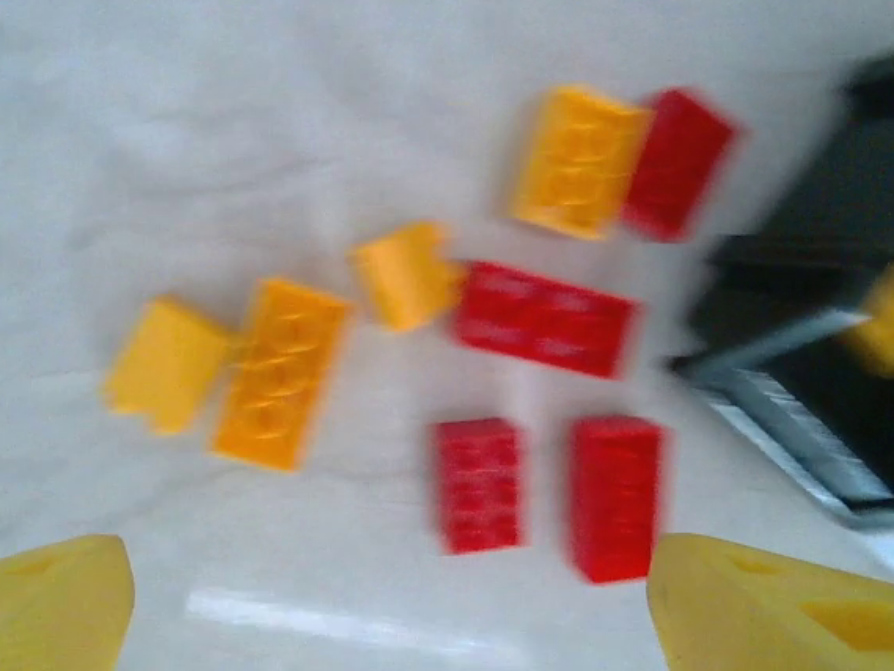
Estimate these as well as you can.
What would you say the width of the yellow brick seen at (294, 330) is, in centimetres? Round it.
3 cm
what length is the yellow brick seen at (294, 330)
1: 16 cm
2: 25 cm
3: 6 cm
4: 10 cm
3
